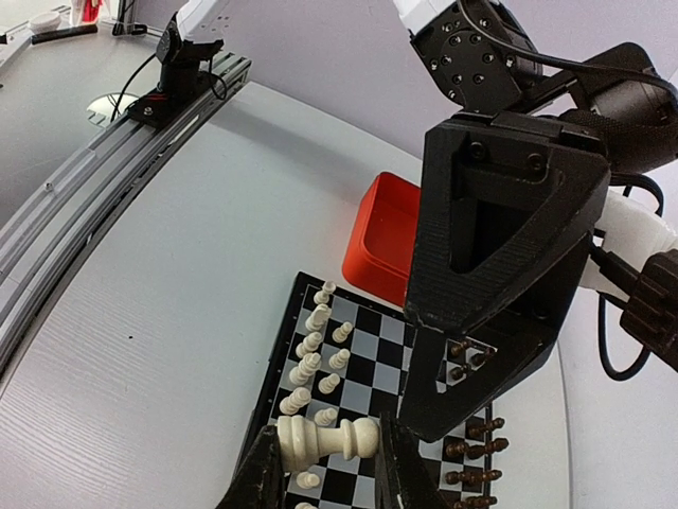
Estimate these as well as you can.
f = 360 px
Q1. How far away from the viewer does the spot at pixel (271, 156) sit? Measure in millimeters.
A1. Close to 548 mm.

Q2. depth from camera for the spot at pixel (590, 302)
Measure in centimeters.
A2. 55.1 cm or so.

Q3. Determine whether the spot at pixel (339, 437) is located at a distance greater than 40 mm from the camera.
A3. Yes.

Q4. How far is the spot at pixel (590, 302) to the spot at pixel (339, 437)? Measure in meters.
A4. Straight line: 0.667 m.

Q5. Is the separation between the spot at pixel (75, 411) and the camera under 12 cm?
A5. No.

